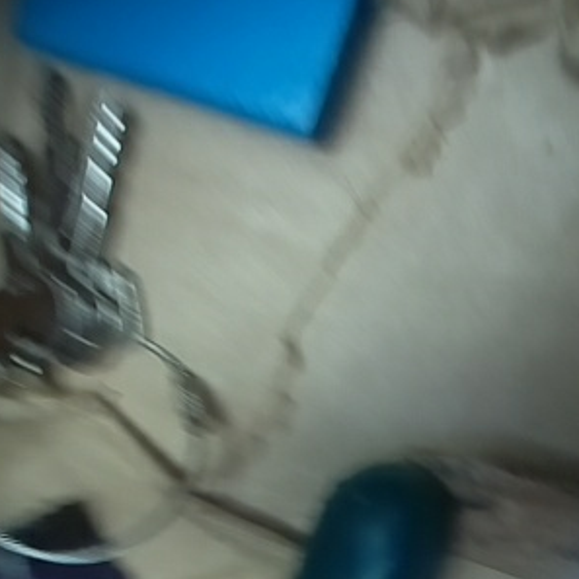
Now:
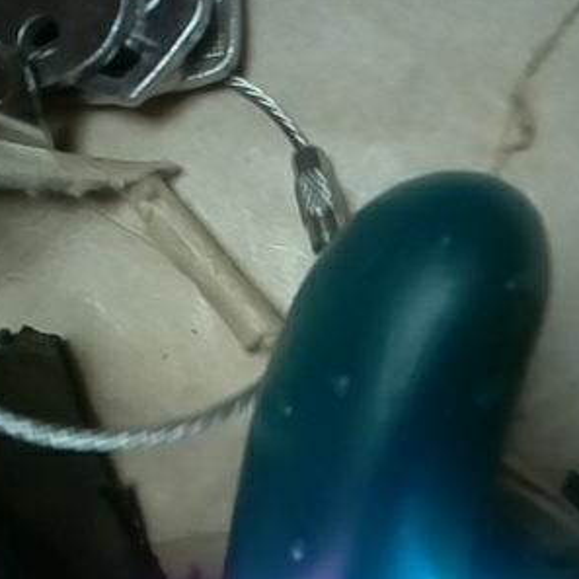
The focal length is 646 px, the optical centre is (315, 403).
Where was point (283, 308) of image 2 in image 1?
[184, 467]
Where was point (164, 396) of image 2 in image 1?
[128, 516]
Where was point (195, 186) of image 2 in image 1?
[128, 402]
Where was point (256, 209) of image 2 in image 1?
[162, 414]
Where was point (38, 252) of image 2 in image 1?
[47, 442]
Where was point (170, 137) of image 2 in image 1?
[110, 375]
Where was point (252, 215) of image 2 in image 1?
[160, 417]
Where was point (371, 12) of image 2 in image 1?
[209, 300]
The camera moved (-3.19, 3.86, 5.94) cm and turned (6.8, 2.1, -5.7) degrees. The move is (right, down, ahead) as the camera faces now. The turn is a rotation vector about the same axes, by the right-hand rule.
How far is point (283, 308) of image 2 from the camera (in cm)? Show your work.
Same point in image 1: (184, 467)
Lens distortion: small
With the camera's turn undone = (184, 467) rotated by (-6.8, -2.1, 5.7) degrees = (147, 531)
Parallax in y = 531 - 308 = 223 px
Pixels from centre = 531 - 403 = 128 px
Depth = (focal length * move down - pixels from centre * move ahead) / parallax = (646 * 3.86 - 128 * 5.94) / 223 = (2493.56 - 760.32) / 223 = 1733.24 / 223 = 7.8 cm
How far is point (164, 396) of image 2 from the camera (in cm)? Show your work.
Same point in image 1: (128, 516)
Lens distortion: small
With the camera's turn undone = (128, 516) rotated by (-6.8, -2.1, 5.7) degrees = (82, 577)
Parallax in y = 577 - 396 = 181 px
Pixels from centre = 577 - 403 = 174 px
Depth = (focal length * move down - pixels from centre * move ahead) / parallax = (646 * 3.86 - 174 * 5.94) / 181 = (2493.56 - 1033.56) / 181 = 1460 / 181 = 8.1 cm
